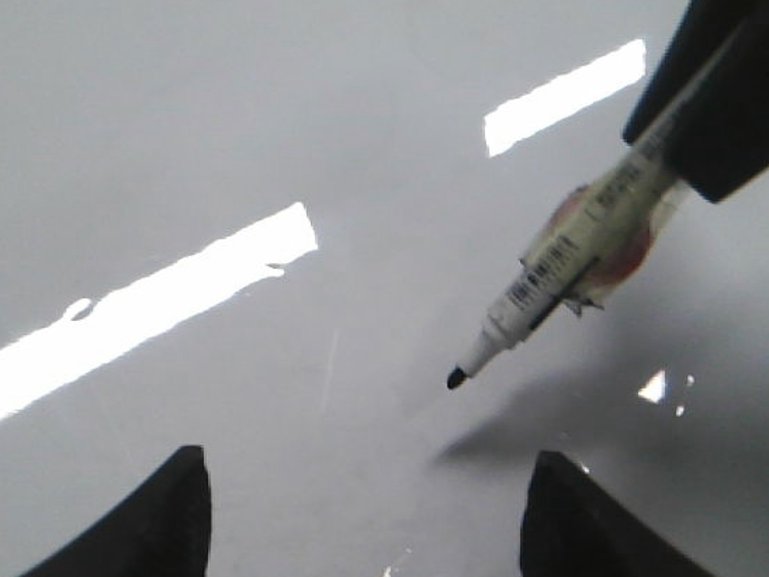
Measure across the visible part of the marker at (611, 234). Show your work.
True size ≈ 3.0 cm
Edges: (569, 196), (641, 261)
Size in pixels = √((641 - 569)² + (261 - 196)²) = 97 px
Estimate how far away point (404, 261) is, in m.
0.271
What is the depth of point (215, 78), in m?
0.290
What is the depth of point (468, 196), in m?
0.297
